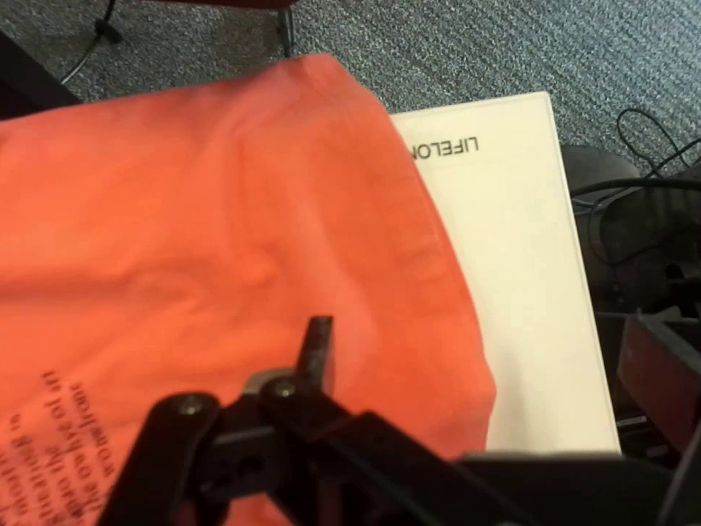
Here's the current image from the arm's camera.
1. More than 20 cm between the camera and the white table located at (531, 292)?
Yes
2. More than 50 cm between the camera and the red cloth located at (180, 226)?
No
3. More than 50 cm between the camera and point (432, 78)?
Yes
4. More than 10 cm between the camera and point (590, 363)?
Yes
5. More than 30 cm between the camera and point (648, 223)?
Yes
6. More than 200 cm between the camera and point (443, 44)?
No
